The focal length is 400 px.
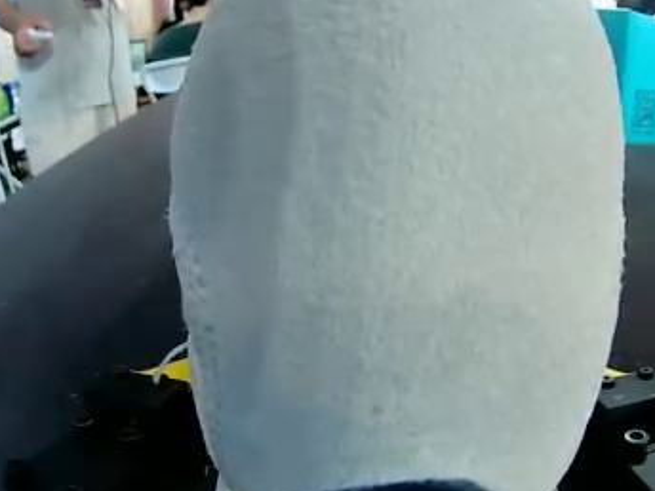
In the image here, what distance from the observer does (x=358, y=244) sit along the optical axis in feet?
0.150

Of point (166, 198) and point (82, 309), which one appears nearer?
point (82, 309)

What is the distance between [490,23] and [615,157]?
27 millimetres

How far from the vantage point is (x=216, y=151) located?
5.1 cm

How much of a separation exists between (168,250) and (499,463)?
0.210 metres

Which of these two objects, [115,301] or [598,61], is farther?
[115,301]

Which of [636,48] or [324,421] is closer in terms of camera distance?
[324,421]

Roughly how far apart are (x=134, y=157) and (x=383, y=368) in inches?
16.50

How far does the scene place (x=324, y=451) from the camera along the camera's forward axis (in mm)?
49

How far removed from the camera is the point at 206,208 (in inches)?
2.10

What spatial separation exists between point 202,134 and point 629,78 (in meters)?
0.408

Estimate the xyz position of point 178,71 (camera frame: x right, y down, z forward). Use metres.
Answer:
(-0.674, -0.731, 1.545)

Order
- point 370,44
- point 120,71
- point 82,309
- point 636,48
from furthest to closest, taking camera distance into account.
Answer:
point 120,71 → point 636,48 → point 82,309 → point 370,44

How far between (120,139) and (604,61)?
0.538 m

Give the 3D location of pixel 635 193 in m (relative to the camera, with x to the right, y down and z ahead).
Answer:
(0.223, -0.034, 0.229)

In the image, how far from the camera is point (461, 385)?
0.047 meters

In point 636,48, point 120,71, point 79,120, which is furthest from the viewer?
point 120,71

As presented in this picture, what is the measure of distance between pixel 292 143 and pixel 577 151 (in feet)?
0.122

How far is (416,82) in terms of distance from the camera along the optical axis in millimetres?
42

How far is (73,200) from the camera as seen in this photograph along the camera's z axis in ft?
0.999

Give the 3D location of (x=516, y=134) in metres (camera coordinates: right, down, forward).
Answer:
(0.023, -0.013, 0.043)

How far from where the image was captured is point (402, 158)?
0.143ft

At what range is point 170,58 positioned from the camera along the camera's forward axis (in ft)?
5.120
